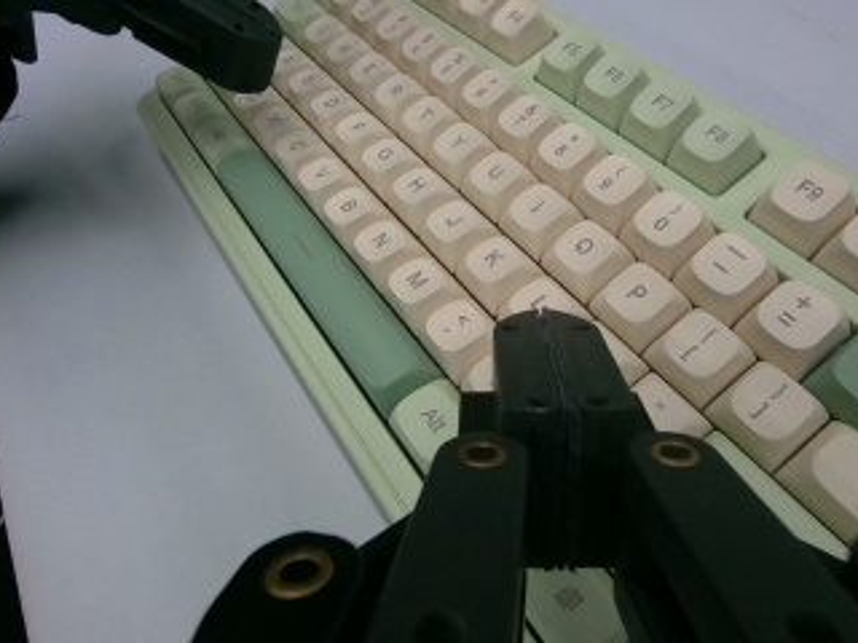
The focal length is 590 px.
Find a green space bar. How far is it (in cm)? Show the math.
Location: (382, 354)
Opposite edges: (297, 294), (344, 258)
Size in pixels = sqrt((344 - 297)^2 + (294 - 258)^2) = 59 px
Physical size ≈ 1.6 cm
Depth = focal length * physical size / size in pixels = 590 * 1.6 / 59 = 16.0 cm
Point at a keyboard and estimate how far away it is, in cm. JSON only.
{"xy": [473, 172], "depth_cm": 17.0}
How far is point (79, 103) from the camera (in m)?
0.29
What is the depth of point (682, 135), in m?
0.16
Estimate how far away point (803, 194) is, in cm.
13.7
